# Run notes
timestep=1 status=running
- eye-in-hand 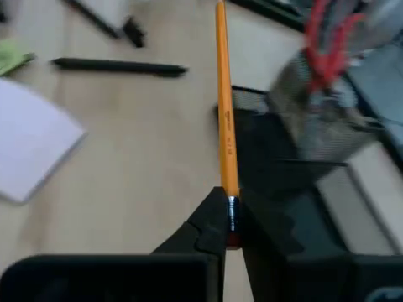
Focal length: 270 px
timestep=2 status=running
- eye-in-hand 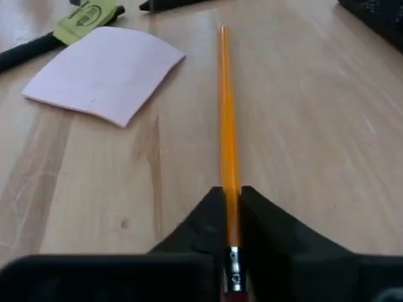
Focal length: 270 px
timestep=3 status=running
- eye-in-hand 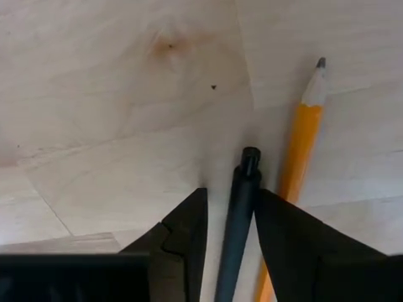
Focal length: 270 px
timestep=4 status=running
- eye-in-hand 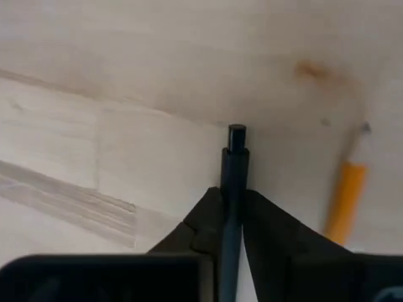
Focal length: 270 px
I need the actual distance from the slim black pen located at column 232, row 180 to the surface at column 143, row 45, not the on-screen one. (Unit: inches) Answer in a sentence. Going straight from the slim black pen located at column 232, row 180 to the surface at column 143, row 45 covers 2.0 inches.
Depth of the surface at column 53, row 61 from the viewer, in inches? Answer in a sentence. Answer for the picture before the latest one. The distance between the lens and the surface at column 53, row 61 is 3.3 inches.
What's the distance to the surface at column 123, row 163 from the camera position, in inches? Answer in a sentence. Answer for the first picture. In camera coordinates, the surface at column 123, row 163 has a depth of 8.5 inches.
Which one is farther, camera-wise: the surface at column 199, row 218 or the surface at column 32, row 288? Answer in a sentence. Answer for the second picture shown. Between the surface at column 199, row 218 and the surface at column 32, row 288, the greater distance from the camera belongs to the surface at column 199, row 218.
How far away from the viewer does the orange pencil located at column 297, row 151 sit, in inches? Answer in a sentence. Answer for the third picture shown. The scene depth at the orange pencil located at column 297, row 151 is 3.5 inches.
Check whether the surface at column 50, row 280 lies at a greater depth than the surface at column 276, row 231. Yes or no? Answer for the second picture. no
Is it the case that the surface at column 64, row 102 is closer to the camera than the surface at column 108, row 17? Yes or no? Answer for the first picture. yes
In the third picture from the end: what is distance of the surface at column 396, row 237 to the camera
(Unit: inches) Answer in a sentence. The z-distance from the camera to the surface at column 396, row 237 is 4.1 inches.
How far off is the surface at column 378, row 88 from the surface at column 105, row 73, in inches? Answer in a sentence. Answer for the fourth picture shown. distance from the surface at column 105, row 73 to the surface at column 378, row 88 is roughly 3.3 inches
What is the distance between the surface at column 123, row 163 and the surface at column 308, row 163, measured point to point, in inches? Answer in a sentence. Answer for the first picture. The distance of the surface at column 123, row 163 from the surface at column 308, row 163 is about 6.3 inches.
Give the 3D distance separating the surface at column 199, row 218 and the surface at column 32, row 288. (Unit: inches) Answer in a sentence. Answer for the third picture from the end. From the surface at column 199, row 218 to the surface at column 32, row 288 it is 1.8 inches.
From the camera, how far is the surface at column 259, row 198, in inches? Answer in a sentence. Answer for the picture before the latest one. Seen from the camera, the surface at column 259, row 198 lies at a depth of 3.8 inches.
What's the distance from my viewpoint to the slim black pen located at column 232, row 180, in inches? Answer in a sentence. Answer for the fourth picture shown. The distance from the camera to the slim black pen located at column 232, row 180 is 3.5 inches.
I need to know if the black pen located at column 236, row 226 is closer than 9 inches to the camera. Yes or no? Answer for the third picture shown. yes
